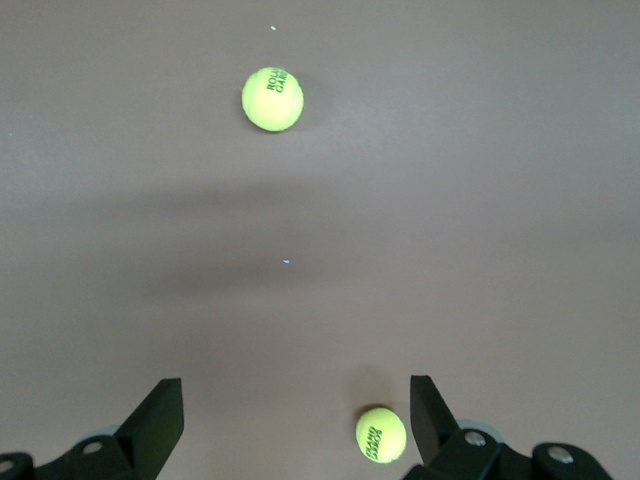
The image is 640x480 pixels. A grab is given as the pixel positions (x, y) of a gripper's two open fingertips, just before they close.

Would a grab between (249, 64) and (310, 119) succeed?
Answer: Yes

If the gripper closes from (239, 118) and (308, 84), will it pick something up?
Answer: Yes

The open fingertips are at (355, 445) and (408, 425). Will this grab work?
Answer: Yes

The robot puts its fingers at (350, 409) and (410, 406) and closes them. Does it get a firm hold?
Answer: No

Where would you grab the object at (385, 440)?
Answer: [[350, 432], [409, 430]]

